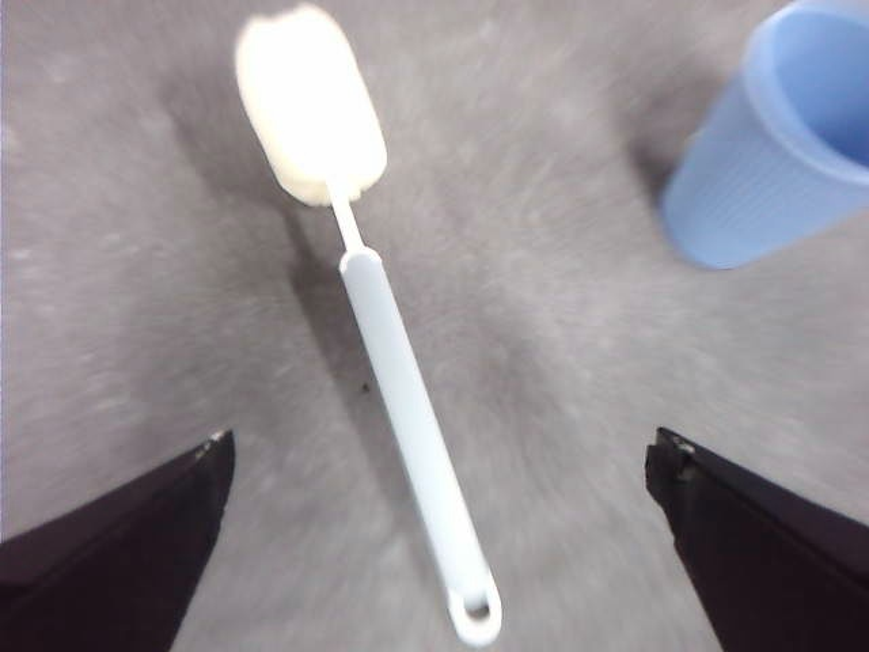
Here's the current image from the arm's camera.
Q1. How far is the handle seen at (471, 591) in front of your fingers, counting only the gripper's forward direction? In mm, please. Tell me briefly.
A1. 79 mm from the fingertips.

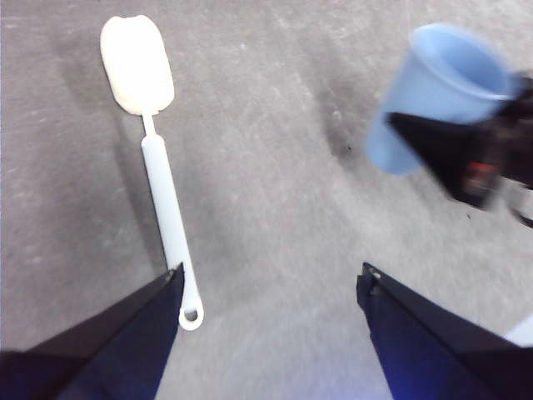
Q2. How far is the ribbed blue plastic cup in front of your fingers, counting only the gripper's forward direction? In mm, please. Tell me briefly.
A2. 176 mm from the fingertips.

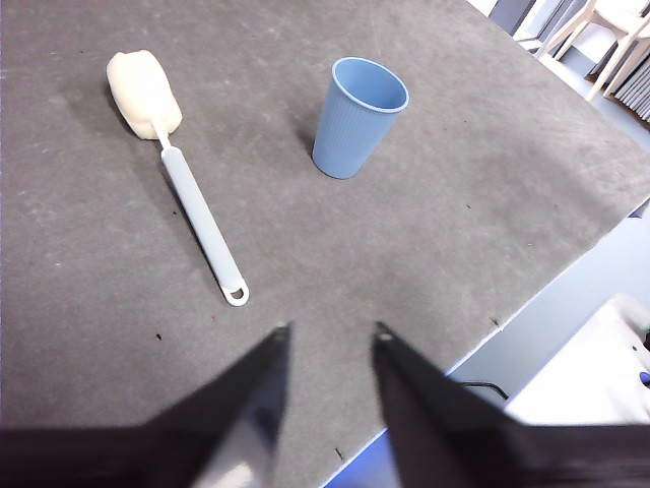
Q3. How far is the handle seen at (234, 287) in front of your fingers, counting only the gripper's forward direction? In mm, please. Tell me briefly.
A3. 231 mm from the fingertips.

